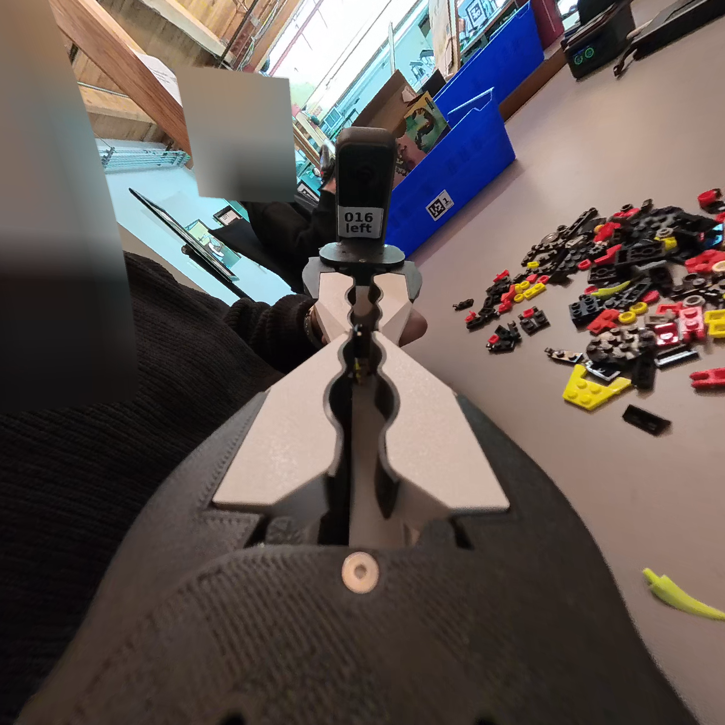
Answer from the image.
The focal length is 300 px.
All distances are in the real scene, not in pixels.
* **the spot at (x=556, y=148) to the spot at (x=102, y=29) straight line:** 2156mm
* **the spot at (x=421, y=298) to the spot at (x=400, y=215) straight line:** 190mm
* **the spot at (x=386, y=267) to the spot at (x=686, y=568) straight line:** 225mm
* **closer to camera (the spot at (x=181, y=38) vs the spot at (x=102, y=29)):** the spot at (x=102, y=29)
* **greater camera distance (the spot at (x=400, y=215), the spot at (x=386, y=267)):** the spot at (x=400, y=215)
